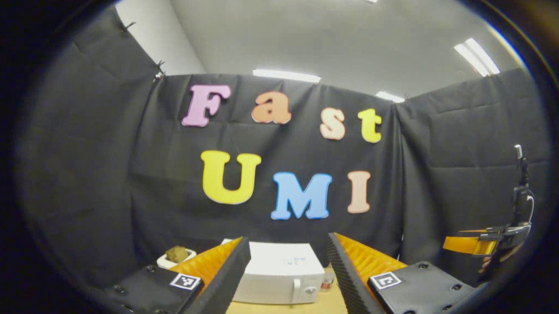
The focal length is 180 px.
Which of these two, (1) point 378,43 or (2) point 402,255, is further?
(1) point 378,43

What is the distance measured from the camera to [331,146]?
1.151 meters

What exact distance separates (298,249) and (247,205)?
42.0cm

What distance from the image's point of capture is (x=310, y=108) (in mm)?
1176

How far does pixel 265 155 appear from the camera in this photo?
42.04 inches

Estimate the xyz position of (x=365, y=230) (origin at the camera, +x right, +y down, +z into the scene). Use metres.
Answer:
(0.618, 0.613, 1.053)

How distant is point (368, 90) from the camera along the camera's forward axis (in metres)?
2.827

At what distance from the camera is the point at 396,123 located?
120.0 centimetres

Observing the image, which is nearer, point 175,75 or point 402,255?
point 402,255

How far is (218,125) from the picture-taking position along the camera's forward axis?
3.493ft

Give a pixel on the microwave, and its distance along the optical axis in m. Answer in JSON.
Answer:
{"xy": [279, 279], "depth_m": 0.494}

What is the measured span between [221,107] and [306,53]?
6.823 feet

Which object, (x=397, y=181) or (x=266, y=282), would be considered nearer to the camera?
(x=266, y=282)

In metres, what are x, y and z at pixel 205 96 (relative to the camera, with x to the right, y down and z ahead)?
(-0.520, -0.479, 1.075)

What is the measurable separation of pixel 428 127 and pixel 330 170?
2.550ft

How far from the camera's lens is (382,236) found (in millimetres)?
1017

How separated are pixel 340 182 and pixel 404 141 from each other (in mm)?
653

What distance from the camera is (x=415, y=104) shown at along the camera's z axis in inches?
39.04
